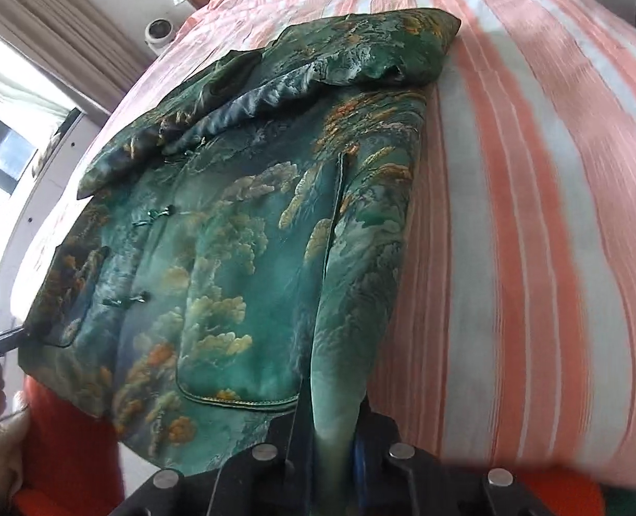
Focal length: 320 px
Q: Would you say point (375, 489) or point (541, 77) is farther from the camera?
A: point (541, 77)
B: point (375, 489)
A: A
Q: the depth at point (361, 326)?
A: 2.7cm
B: 21.3cm
C: 5.3cm
D: 10.7cm
A: D
Q: Not the pixel distance, the real one: how far is point (375, 489) from point (541, 77)?
A: 21.0cm
B: 36.3cm
A: B
